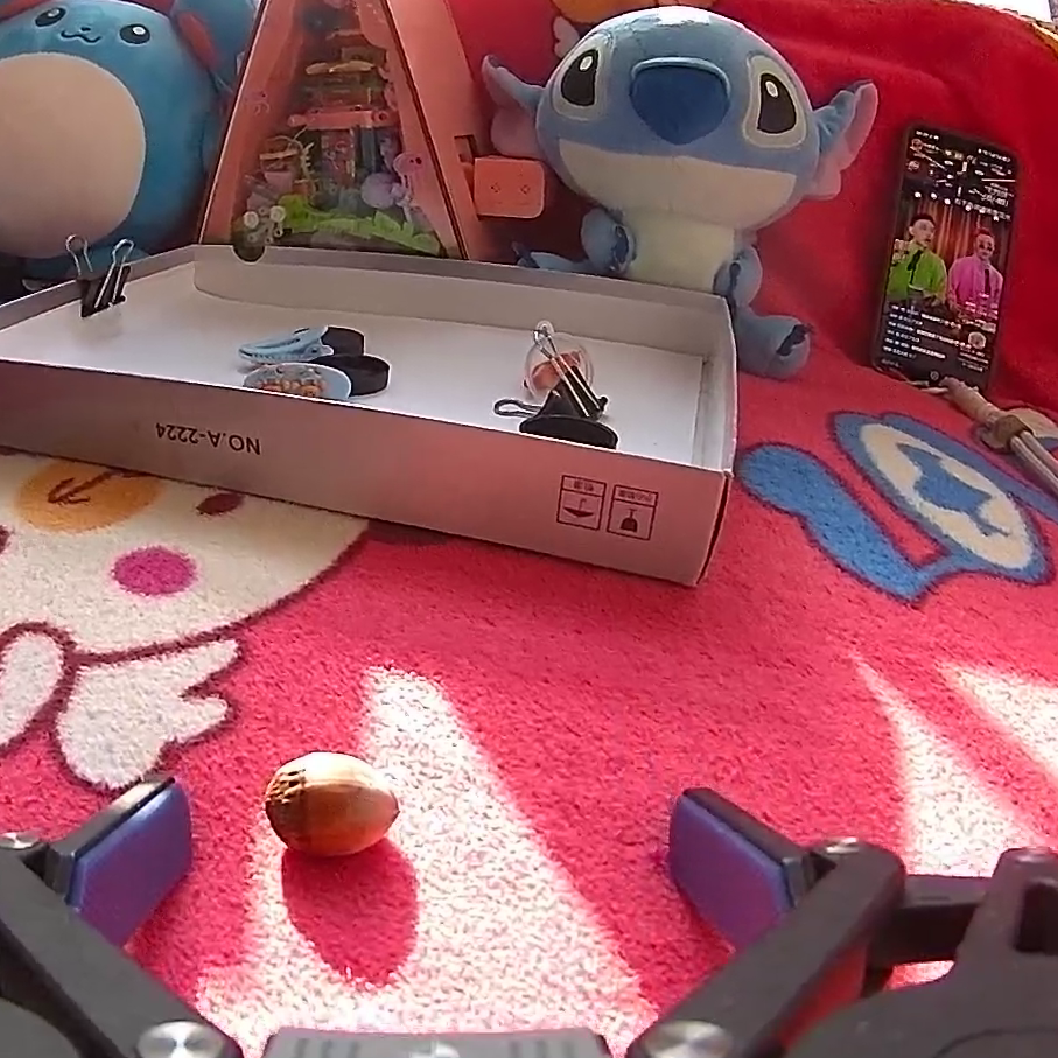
> which is deeper the phone or the white box
The phone
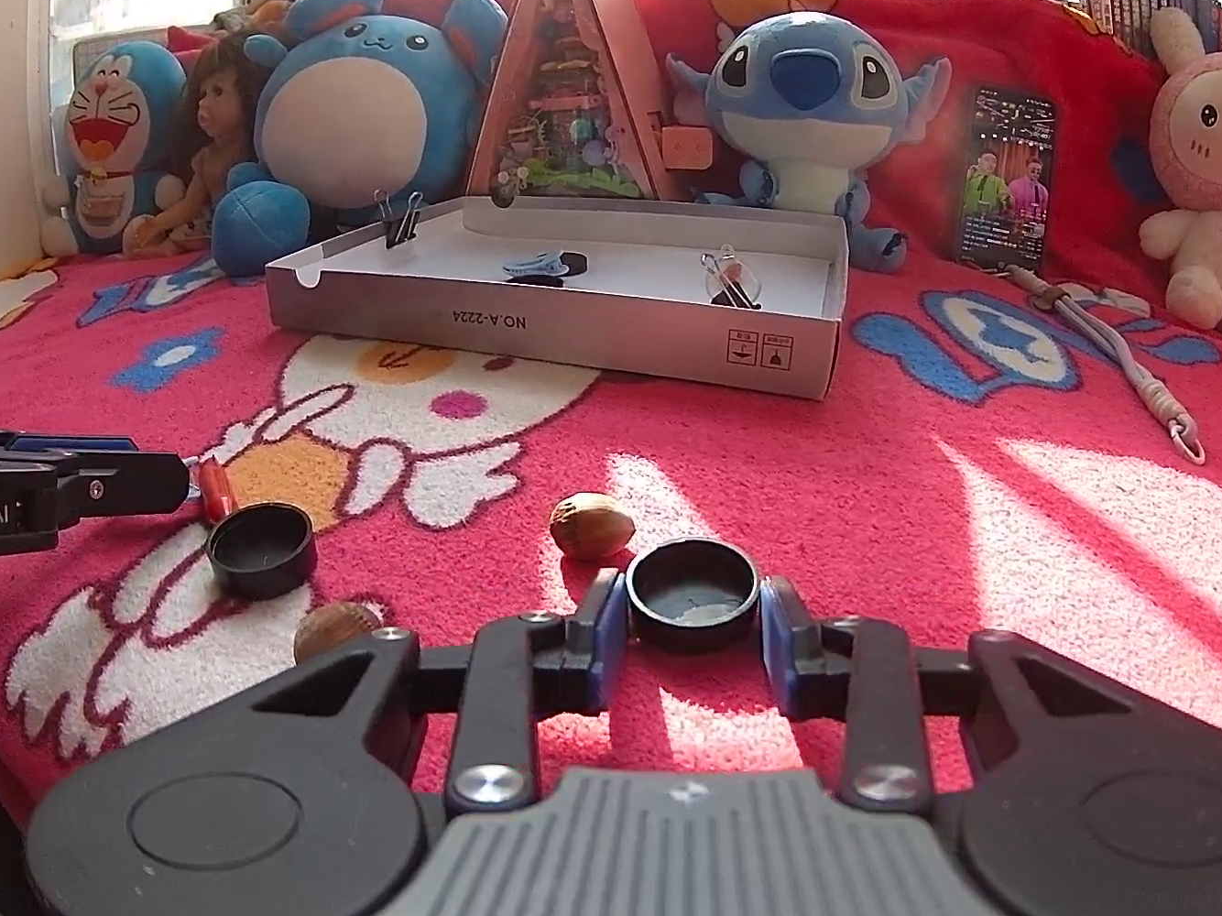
> which is deeper the phone or the brown nut at <590, 528>
The phone
